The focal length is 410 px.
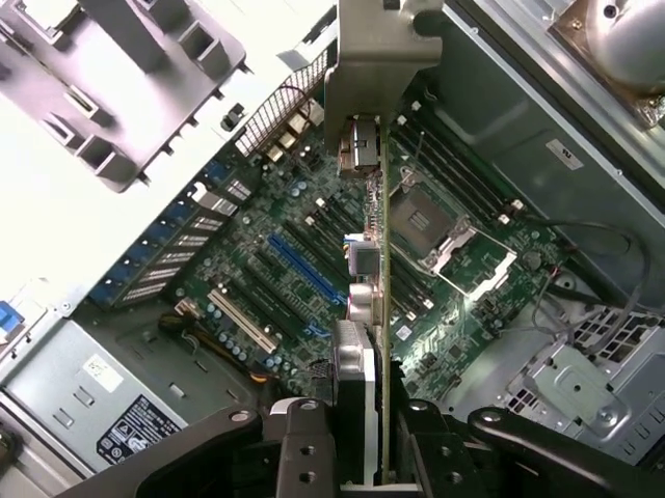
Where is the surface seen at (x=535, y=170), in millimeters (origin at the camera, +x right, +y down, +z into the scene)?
(186, -76, 370)

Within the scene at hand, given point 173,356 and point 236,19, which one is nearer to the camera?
point 173,356

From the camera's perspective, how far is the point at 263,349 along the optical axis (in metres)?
0.42

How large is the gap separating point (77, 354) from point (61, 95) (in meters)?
0.30

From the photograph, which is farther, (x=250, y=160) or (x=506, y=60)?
(x=250, y=160)

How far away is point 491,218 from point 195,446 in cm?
39.3

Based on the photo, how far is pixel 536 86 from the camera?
0.903 ft

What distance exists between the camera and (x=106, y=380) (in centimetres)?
27.4

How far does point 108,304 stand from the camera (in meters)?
0.31

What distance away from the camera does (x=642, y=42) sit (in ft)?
1.34

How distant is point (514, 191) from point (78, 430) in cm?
43.2

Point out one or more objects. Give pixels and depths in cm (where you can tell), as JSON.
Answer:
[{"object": "motherboard", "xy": [259, 280], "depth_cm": 41.3}, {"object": "gpu", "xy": [376, 311], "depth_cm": 13.3}, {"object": "bracket", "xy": [378, 62]}]

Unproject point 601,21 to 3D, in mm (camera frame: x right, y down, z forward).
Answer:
(285, -247, 428)

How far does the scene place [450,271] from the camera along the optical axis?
0.42 metres

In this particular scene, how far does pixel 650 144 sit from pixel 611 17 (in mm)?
144

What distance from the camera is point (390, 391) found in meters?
0.12

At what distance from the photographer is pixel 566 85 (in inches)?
17.77

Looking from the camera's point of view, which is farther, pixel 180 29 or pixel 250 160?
pixel 180 29
